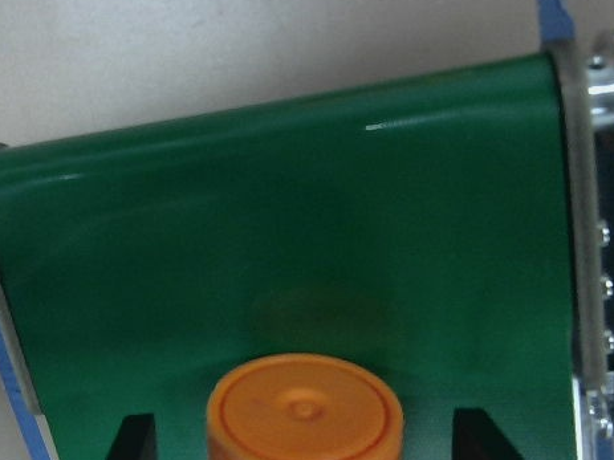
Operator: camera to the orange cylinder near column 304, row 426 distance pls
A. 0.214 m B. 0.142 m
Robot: B
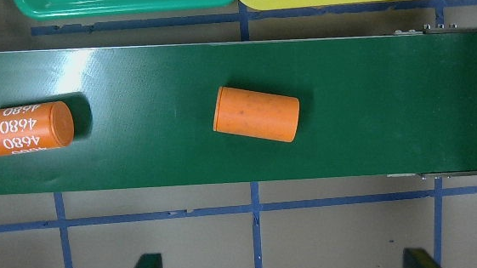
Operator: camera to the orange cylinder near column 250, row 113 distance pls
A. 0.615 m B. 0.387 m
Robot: B
